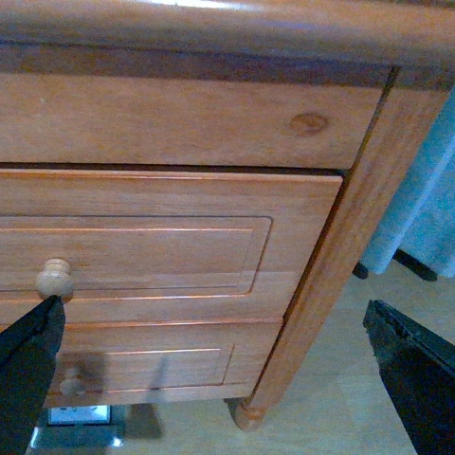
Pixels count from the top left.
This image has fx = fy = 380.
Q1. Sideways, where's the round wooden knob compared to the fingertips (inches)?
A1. left: 3.6 inches

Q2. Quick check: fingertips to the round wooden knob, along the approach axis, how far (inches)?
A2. 5.0 inches

